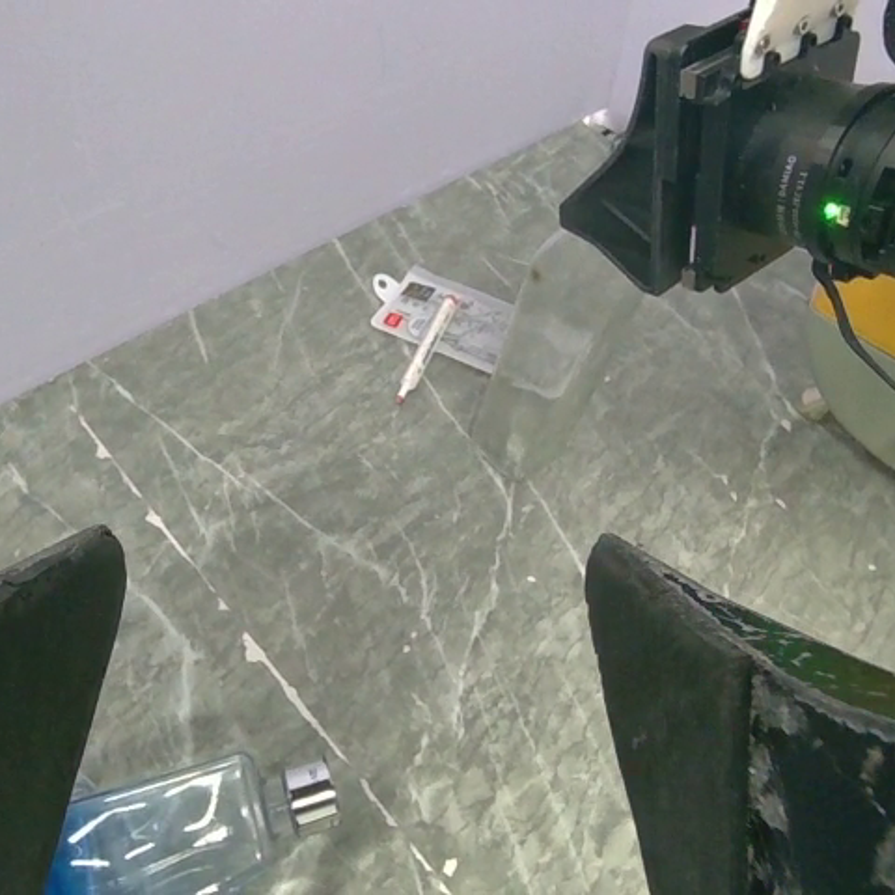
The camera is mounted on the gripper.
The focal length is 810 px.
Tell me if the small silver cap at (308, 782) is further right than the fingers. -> no
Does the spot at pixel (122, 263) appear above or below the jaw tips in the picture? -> above
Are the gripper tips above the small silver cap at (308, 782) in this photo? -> yes
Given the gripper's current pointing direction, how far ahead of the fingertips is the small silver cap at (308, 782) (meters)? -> 0.038 meters
